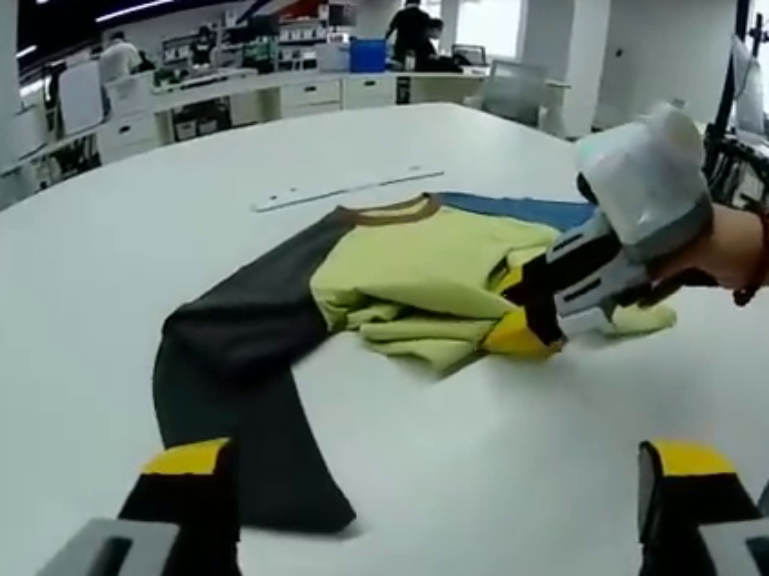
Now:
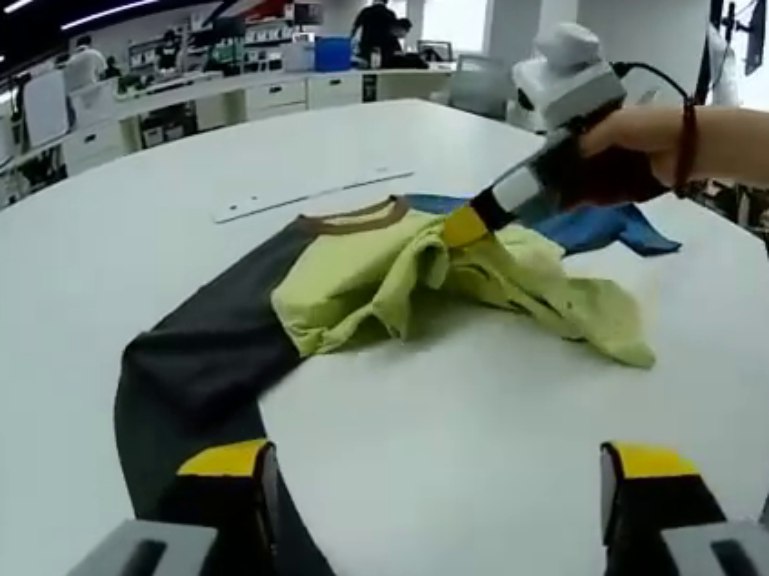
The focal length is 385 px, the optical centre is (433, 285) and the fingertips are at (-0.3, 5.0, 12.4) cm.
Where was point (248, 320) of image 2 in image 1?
[285, 297]
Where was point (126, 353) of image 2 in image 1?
[167, 323]
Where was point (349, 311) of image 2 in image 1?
[382, 295]
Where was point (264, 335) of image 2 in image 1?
[300, 311]
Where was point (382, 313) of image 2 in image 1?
[412, 299]
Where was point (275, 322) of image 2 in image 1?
[311, 300]
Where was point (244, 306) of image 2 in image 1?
[283, 285]
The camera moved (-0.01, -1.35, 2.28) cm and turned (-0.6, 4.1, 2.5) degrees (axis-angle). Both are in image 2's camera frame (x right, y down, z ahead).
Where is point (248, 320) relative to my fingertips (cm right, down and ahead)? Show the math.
In image 1: (285, 297)
Lens distortion: too large to triangulate
Depth by eye ≈ 26.1 cm
Right of the camera ≈ -13.8 cm
Down from the camera ≈ 2.7 cm
Offset = (right, down, depth) - fingertips = (-13.8, 2.7, 26.1) - (-0.3, 5.0, 12.4) = (-13.5, -2.3, 13.7) cm
Between the fingers? no
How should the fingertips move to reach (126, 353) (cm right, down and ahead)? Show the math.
In image 1: (167, 323)
Lens distortion: too large to triangulate
Depth by eye ≈ 21.5 cm
Right of the camera ≈ -23.0 cm
Down from the camera ≈ 5.1 cm
Offset = (right, down, depth) - fingertips = (-23.0, 5.1, 21.5) - (-0.3, 5.0, 12.4) = (-22.7, 0.1, 9.1) cm
Between the fingers? no
